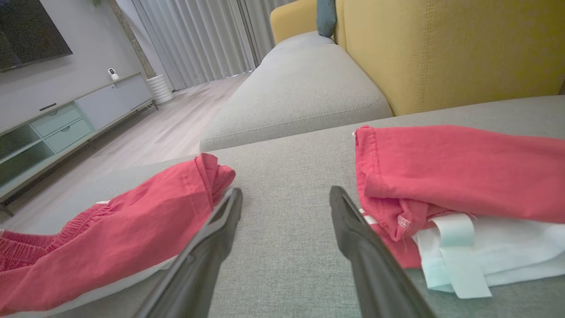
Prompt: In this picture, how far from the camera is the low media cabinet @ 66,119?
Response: 181.8 cm.

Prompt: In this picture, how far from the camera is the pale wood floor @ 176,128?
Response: 198.6 cm.

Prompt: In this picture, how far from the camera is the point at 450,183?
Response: 16.5 cm.

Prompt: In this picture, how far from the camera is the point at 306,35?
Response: 218.4 cm.

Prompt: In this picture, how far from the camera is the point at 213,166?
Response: 25.0 cm.

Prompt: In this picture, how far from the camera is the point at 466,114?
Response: 33.2 cm.

